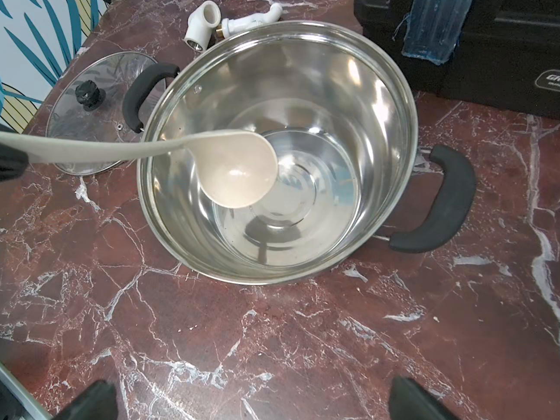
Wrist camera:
1. I need to point straight at the pot @ (297, 81). How much left/right, how much up/down?
right 53 mm and up 76 mm
2. I need to point straight at the spoon. How much left/right, how much up/down?
left 16 mm and up 16 mm
3. How far does the hand need to go straight ahead to be even with the spoon?
228 mm
